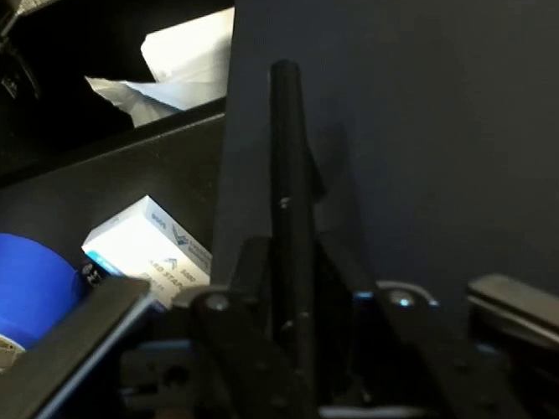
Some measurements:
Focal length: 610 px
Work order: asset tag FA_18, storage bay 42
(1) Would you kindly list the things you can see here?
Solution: A black rod-like object, a small white box, a round blue object, white paper or plastic, and dark gripper parts
(2) I'm checking: the point at [365, 93] further than 16 cm from the camera?
Solution: Yep.
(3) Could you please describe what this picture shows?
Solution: A close-up view past dark gripper parts shows a long black rod-like object over a dark surface, with a small white box of staples, a round blue object and some crumpled white paper or plastic to the left.
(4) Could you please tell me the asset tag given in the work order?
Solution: FA_18
(5) What's the camera's distance to the point at [427, 327] (centimetres)? Just the number.
Solution: 11.9
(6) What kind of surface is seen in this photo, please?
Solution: A smooth, dark surface
(7) Between the round blue tape roll located at [7, 287] and the point at [56, 212], what's the distance (centimetres)? Just the number.
Solution: 6.2
(8) How far does the round blue tape roll located at [7, 287] lie from the point of view of this shot (centimetres)? Just the number.
Solution: 38.8
